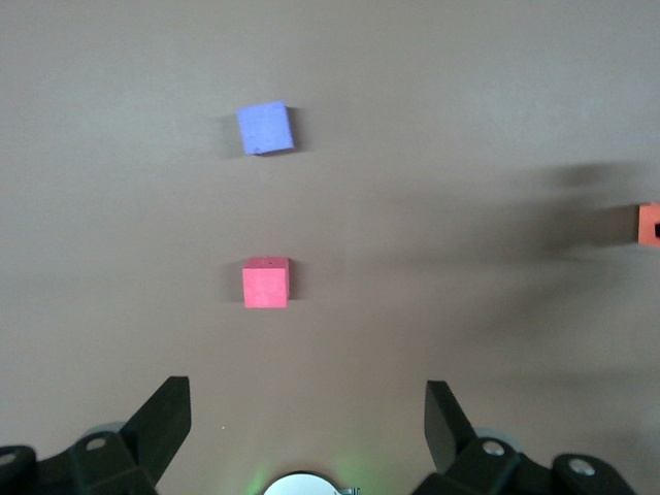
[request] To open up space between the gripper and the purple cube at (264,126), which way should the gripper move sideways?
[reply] Right.
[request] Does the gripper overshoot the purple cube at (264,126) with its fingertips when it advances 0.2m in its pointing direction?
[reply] No.
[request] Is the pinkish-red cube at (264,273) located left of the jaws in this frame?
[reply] Yes.
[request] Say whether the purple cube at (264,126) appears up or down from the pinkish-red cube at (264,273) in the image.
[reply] Up.
